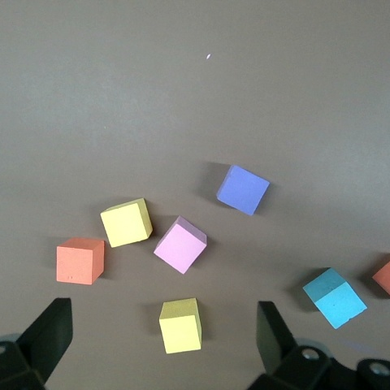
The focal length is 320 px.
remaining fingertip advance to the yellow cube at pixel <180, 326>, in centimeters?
approx. 33.8 cm
